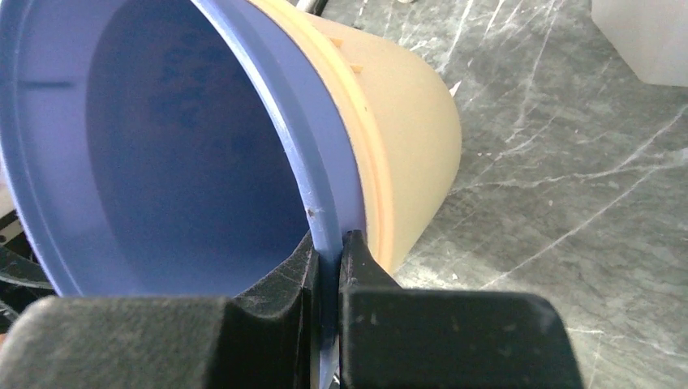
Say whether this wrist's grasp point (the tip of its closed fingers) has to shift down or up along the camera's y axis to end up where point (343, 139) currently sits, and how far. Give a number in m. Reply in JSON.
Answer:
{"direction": "up", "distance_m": 0.037}

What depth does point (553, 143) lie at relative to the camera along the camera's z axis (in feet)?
1.182

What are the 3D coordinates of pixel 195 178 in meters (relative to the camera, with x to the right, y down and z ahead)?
(-0.123, -0.011, 0.280)

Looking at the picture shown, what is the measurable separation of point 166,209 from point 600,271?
0.381m

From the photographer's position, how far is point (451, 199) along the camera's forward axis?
42.4 cm

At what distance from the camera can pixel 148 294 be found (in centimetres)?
25.1

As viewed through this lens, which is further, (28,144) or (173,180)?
(173,180)

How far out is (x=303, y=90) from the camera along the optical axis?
0.370 feet

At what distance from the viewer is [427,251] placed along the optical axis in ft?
1.429

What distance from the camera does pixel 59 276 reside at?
231 mm

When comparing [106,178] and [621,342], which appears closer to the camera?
[106,178]

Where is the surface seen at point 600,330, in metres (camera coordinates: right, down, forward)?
(0.227, 0.125, 0.316)

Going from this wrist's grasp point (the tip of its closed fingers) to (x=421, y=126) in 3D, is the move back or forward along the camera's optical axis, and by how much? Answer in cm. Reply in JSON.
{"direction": "forward", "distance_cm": 3.7}

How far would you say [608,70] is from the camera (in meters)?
0.338

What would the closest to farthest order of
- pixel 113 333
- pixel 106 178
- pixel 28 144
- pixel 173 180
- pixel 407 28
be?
1. pixel 113 333
2. pixel 28 144
3. pixel 106 178
4. pixel 173 180
5. pixel 407 28

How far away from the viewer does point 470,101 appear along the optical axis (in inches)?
16.73

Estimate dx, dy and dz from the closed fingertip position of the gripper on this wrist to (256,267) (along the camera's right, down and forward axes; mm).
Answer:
(-68, 40, 128)

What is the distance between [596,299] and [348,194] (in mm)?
317

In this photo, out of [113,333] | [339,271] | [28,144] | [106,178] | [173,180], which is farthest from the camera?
[173,180]

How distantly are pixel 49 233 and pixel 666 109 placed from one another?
19.43 inches

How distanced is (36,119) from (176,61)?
0.091 m

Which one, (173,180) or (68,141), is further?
(173,180)

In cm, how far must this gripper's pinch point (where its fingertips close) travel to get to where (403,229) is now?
3.5

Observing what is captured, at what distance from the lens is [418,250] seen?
1.459ft

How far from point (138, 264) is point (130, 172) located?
69mm

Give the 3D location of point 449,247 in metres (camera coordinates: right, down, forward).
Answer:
(0.118, 0.065, 0.418)

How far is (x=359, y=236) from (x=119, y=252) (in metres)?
0.217
